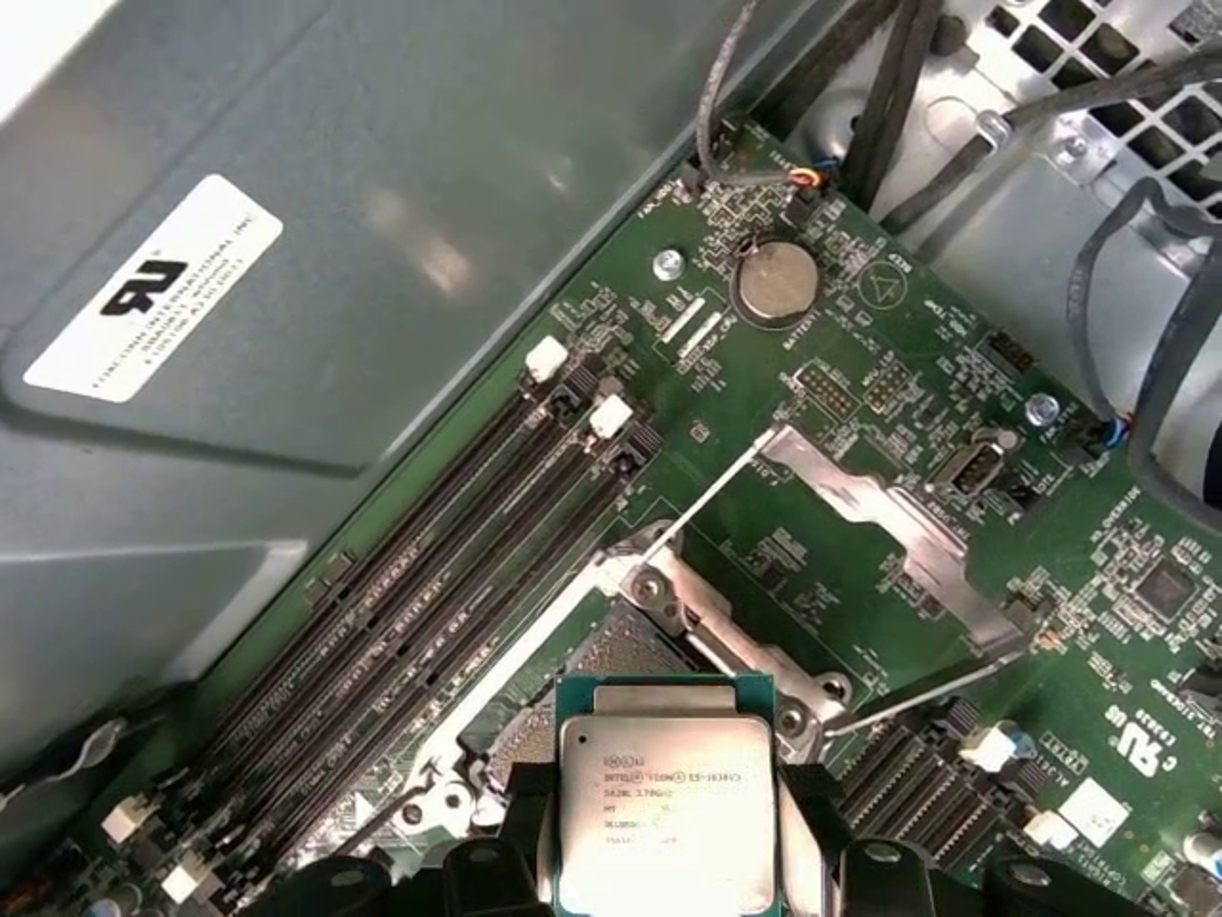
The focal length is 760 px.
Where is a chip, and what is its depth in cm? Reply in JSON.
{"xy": [1165, 587], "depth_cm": 18.5}
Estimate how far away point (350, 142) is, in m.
0.093
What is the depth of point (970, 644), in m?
0.186
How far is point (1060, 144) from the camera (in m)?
0.205
